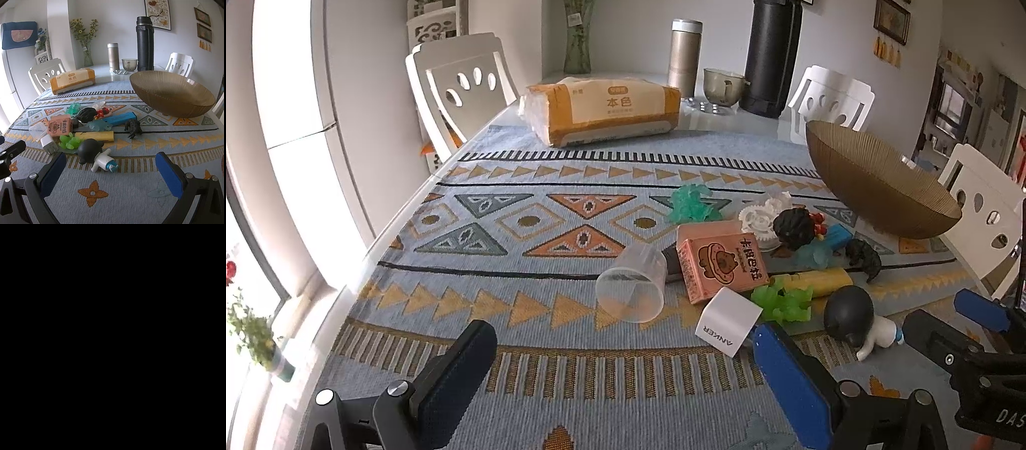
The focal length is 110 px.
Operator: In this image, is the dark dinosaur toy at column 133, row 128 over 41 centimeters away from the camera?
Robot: No
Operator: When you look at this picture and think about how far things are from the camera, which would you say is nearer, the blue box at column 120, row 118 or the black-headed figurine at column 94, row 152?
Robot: black-headed figurine
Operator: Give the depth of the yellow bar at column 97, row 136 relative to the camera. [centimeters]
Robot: 19.3
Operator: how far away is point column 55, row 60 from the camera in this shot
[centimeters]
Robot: 74.5
